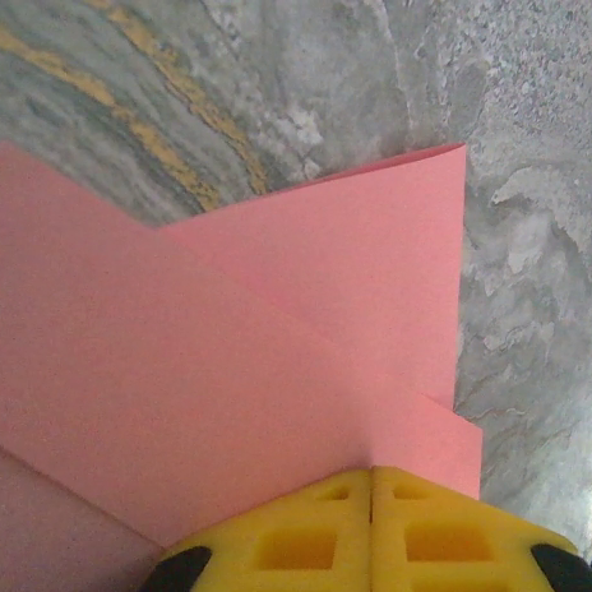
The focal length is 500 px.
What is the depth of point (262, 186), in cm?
6.1
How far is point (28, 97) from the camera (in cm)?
4.1
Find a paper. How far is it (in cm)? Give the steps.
Pixel: (121, 366)
Edges: (113, 515), (249, 291)
Size in the image = √((249 - 113)² + (515 - 291)²) = 262 px
Actual size ≈ 3.1 cm
Depth = focal length × actual size / size in the image = 500 × 3.1 / 262 = 5.9 cm
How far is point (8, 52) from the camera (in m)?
0.039
